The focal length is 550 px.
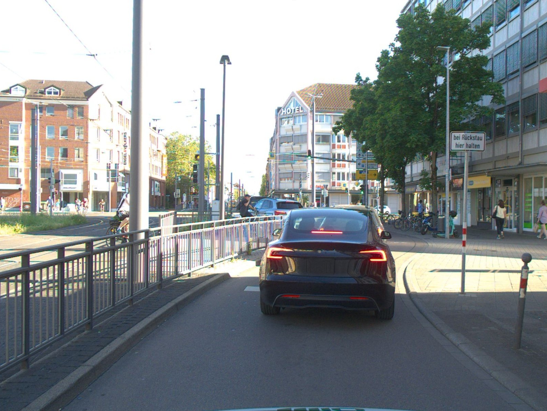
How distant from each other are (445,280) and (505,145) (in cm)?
2292

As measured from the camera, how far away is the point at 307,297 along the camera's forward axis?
6.84 meters

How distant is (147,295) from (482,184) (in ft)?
84.9

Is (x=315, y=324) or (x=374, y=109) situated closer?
(x=315, y=324)

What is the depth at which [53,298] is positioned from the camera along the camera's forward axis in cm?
506

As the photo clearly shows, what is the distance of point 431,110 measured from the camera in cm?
2944

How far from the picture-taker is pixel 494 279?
36.0 ft

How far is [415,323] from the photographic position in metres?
7.14

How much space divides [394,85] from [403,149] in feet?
14.1

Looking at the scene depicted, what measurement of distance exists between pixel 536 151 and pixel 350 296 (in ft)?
80.1

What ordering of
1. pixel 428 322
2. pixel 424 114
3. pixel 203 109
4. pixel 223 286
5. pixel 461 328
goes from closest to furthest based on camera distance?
pixel 461 328 → pixel 428 322 → pixel 223 286 → pixel 203 109 → pixel 424 114

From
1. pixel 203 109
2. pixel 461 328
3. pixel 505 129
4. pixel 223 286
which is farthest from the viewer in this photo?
pixel 505 129

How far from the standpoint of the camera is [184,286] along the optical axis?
9278 millimetres

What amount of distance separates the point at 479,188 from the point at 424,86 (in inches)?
430

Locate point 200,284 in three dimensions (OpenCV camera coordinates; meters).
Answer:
(-1.24, 1.27, 9.43)

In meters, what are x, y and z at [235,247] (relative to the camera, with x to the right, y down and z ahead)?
(-0.90, 0.94, 13.13)

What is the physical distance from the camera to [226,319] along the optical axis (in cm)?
736

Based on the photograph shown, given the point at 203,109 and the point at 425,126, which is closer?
the point at 203,109

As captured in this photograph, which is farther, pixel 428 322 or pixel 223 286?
pixel 223 286

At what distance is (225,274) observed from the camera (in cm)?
1071

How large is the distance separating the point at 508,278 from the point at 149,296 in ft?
23.7

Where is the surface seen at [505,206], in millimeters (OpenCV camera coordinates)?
(10781, 50, 25319)

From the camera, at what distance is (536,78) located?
27.5m
